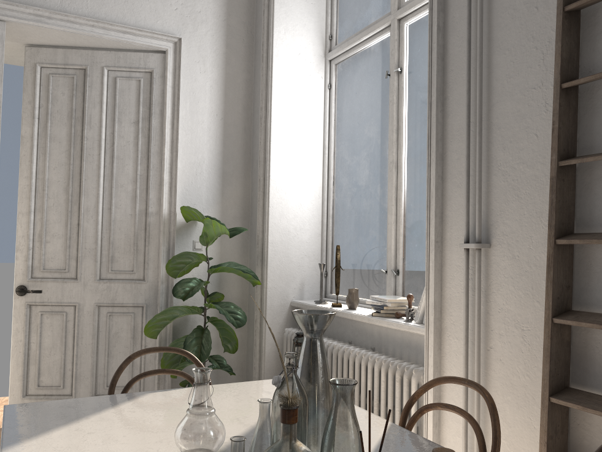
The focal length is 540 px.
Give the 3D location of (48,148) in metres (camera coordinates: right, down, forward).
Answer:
(-1.88, -0.57, 4.06)

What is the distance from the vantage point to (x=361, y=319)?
3.30m

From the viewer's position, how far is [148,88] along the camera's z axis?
4149mm

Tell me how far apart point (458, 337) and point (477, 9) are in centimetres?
135

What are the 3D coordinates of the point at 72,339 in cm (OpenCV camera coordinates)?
(-169, 84, 402)

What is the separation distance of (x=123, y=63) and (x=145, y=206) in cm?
109

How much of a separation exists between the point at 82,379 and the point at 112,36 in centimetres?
251

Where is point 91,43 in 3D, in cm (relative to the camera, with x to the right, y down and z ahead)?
(-155, -135, 404)

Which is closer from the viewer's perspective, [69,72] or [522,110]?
[522,110]

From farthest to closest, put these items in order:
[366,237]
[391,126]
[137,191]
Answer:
[137,191], [366,237], [391,126]

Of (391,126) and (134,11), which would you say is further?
(134,11)

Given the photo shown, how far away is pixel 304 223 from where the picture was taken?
423 cm

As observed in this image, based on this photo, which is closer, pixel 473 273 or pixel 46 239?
pixel 473 273

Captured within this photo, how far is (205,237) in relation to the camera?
3843 millimetres

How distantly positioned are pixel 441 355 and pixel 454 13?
150 cm

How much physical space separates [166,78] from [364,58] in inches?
58.8

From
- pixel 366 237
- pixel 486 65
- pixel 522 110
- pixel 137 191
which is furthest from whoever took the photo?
pixel 137 191

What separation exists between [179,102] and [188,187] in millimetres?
646

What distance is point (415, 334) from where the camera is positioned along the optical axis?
2954 millimetres

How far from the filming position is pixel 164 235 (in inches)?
161

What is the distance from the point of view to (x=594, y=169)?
1777 mm

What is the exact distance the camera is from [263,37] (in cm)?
423

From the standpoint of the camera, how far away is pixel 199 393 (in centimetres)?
142
